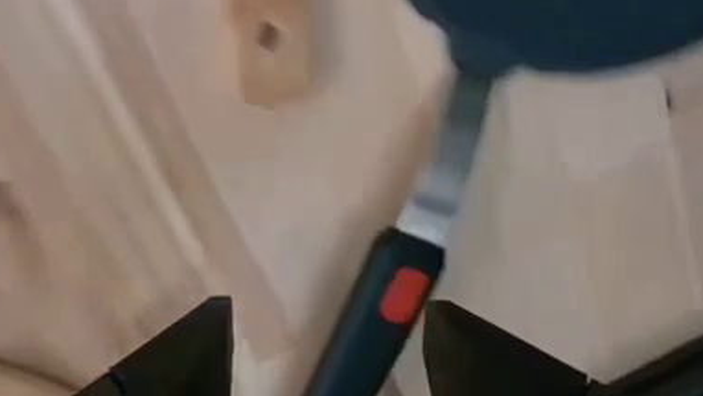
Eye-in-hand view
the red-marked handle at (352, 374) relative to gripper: right by 15 mm, down by 59 mm, forward by 77 mm
